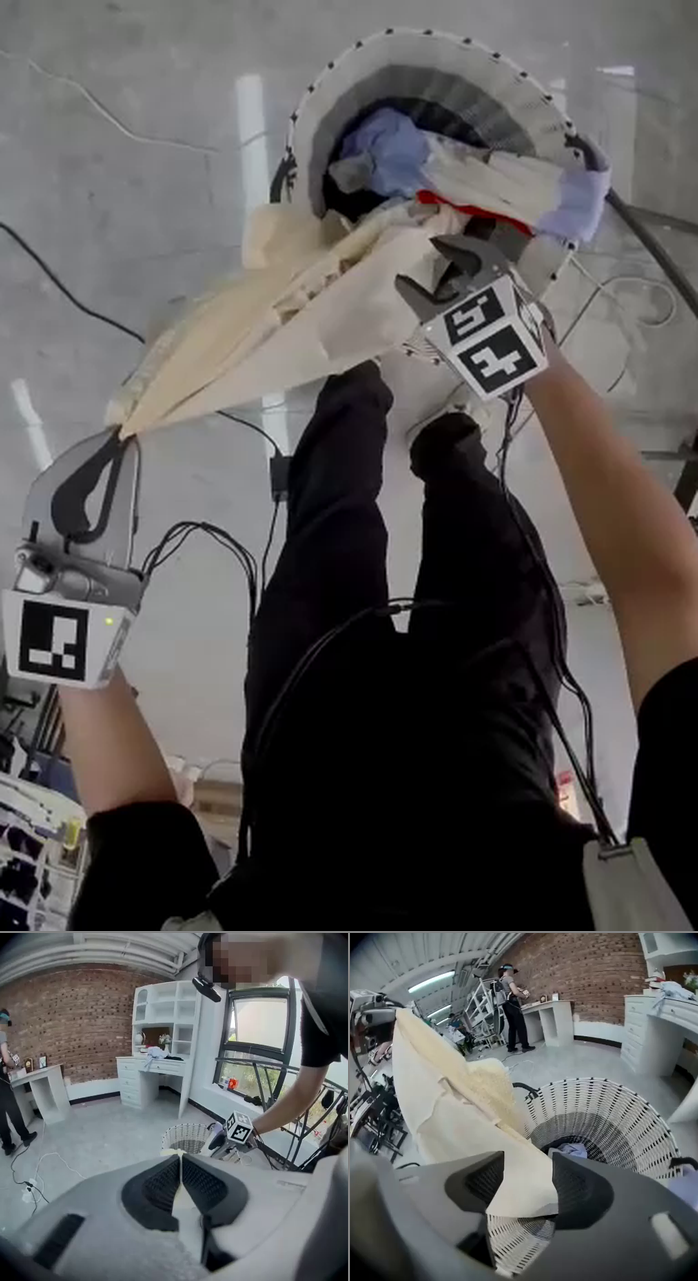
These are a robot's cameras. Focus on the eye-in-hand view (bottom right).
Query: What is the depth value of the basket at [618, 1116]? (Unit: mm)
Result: 240 millimeters.
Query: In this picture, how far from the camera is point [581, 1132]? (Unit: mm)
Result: 401 millimeters.
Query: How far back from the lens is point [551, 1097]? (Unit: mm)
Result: 298 millimeters.
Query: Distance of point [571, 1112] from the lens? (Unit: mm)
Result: 347 millimeters.
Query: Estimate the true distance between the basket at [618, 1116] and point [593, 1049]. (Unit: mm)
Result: 1477 millimeters.
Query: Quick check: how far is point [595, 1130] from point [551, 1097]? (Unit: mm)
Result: 241 millimeters.
